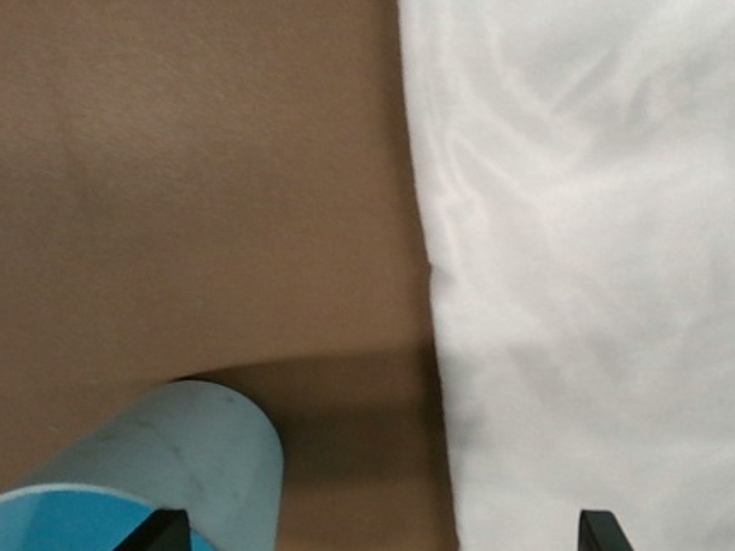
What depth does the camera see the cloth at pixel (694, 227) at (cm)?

18.9 cm

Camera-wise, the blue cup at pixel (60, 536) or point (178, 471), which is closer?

point (178, 471)

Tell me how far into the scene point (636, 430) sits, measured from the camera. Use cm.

20.5 cm

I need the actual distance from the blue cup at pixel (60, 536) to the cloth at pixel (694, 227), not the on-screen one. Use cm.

20.9 cm

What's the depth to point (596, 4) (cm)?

17.7 cm

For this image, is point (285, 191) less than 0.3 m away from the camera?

yes

